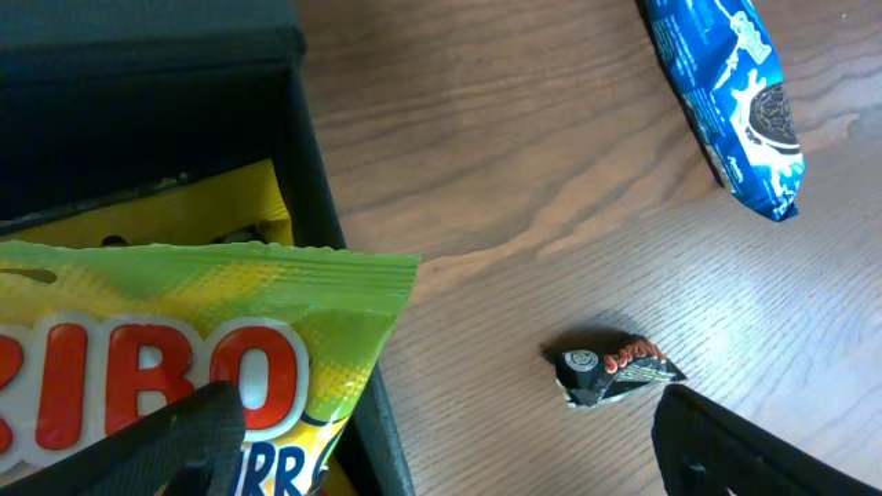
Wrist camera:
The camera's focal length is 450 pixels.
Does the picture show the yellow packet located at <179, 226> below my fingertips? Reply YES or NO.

NO.

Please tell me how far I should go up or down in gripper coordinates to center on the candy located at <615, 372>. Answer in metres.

It's 0.081 metres down in the gripper's frame.

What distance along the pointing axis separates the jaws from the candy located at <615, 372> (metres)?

Roughly 0.102 metres ahead of the tips.

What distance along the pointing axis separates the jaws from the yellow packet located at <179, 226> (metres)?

Roughly 0.072 metres ahead of the tips.

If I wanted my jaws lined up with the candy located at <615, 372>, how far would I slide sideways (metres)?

My estimate is 0.086 metres right.

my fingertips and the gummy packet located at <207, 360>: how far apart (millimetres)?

My estimate: 49 millimetres.

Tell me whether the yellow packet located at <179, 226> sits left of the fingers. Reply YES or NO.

YES

